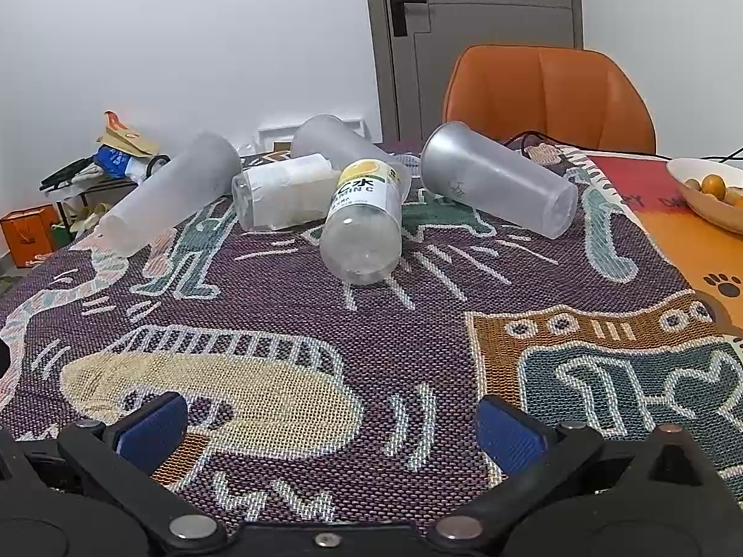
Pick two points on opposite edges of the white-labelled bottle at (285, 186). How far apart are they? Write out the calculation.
True size ≈ 6.6 cm
Edge pixels: (280, 161), (294, 226)
Size in pixels = √((294 - 280)² + (226 - 161)²) = 66 px
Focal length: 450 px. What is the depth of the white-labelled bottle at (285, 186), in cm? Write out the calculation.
Depth = focal length × true size / size in pixels = 450 × 6.6 / 66 = 45.0 cm
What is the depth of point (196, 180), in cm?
49.3
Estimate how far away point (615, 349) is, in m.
0.24
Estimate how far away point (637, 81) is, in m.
1.08
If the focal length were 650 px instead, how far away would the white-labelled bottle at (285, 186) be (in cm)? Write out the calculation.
Depth = focal length × true size / size in pixels = 650 × 6.6 / 66 = 65.0 cm
